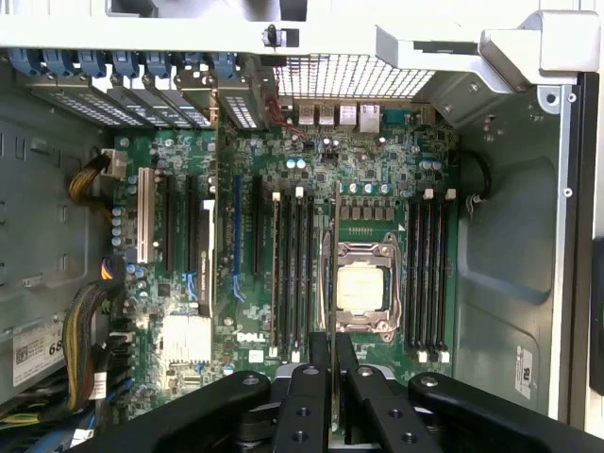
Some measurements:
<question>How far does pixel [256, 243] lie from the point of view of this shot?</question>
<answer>It's 13.3 inches away.</answer>
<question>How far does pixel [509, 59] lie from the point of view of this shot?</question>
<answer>It's 7.8 inches away.</answer>
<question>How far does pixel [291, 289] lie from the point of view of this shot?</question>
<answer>It's 13.5 inches away.</answer>
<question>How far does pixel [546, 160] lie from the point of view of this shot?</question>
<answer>It's 8.2 inches away.</answer>
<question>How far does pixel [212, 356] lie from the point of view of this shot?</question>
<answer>It's 13.6 inches away.</answer>
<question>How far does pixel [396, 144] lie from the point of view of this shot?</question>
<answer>It's 13.5 inches away.</answer>
